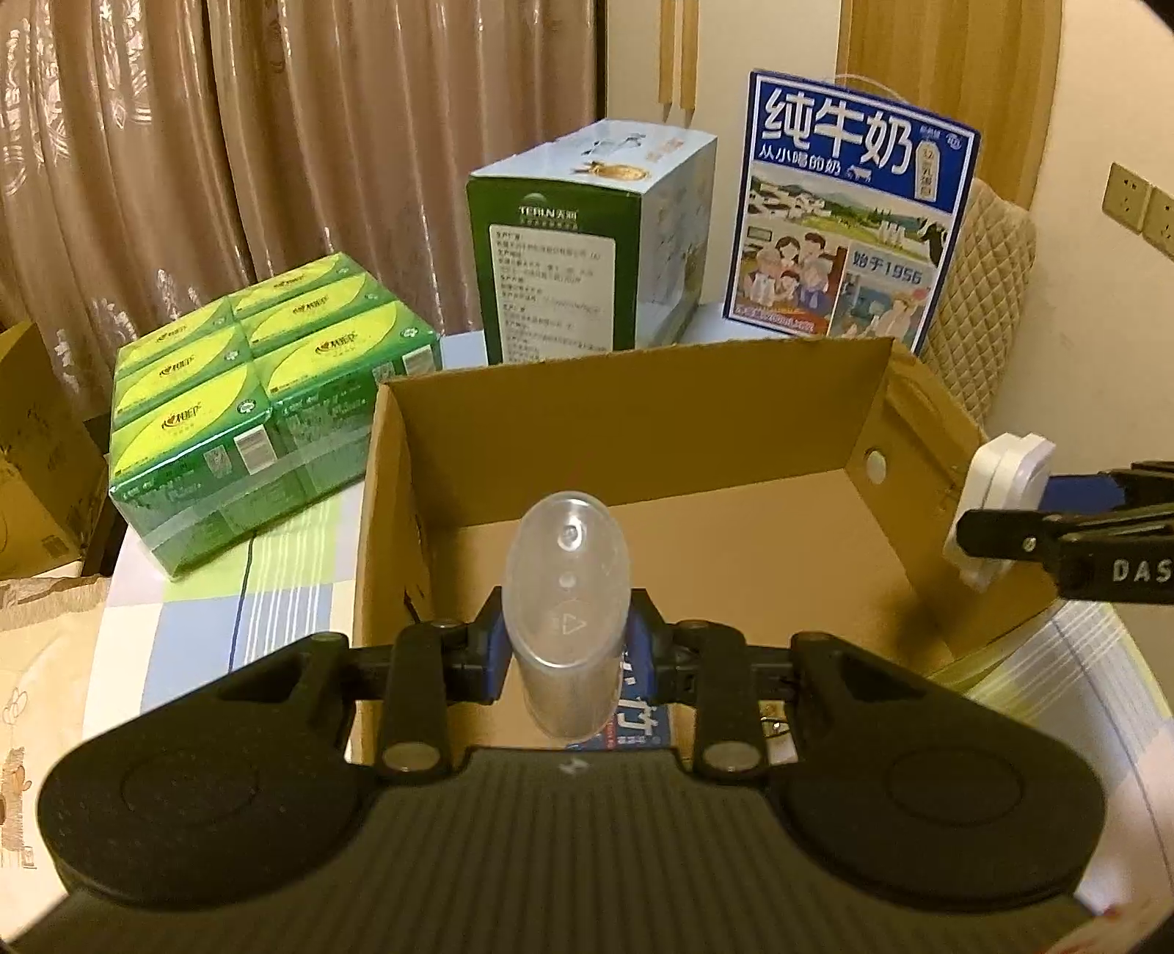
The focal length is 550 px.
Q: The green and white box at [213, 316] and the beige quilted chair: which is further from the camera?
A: the beige quilted chair
